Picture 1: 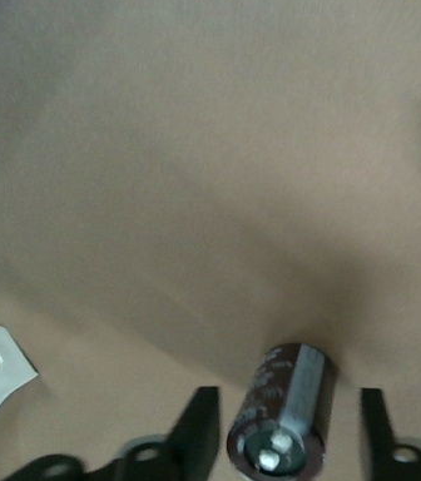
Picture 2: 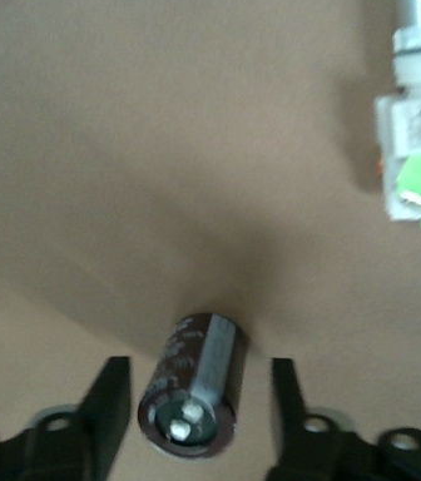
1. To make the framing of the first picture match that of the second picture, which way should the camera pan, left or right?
Right.
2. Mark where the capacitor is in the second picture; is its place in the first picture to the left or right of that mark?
Right.
